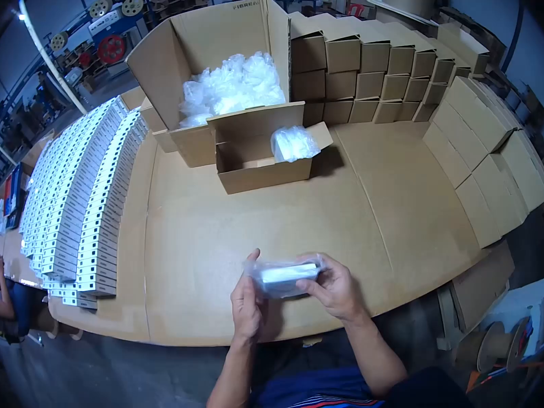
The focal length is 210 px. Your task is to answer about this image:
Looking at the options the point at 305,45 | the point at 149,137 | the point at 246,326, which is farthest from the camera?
the point at 149,137

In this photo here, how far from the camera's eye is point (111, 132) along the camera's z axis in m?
0.562

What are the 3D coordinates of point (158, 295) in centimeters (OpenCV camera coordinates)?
(-27.9, 22.6, 42.7)

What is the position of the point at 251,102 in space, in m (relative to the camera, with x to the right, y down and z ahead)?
(-0.054, -0.268, 0.506)

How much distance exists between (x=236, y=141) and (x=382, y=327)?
4.767 feet

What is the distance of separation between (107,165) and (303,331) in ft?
2.387

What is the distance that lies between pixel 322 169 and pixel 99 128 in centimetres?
73.7

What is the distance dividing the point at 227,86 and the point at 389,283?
0.661 m

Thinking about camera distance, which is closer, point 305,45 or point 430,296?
point 305,45

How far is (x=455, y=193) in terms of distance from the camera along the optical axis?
48.9cm

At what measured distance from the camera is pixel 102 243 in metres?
0.419

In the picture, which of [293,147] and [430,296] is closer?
[293,147]

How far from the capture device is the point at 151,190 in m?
0.567

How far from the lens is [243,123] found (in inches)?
18.19

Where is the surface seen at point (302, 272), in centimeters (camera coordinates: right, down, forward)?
(4.5, 10.0, 29.4)

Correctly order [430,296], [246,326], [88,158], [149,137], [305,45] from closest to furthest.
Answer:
[246,326] < [305,45] < [88,158] < [149,137] < [430,296]

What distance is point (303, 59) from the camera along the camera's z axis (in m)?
0.410

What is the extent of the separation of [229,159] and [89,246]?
1.532ft

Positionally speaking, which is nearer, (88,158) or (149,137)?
(88,158)

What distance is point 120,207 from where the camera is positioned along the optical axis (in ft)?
1.718

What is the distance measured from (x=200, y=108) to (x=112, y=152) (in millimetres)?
353

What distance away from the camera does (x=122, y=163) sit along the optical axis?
1.811 feet

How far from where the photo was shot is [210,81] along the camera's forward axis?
1.824 ft
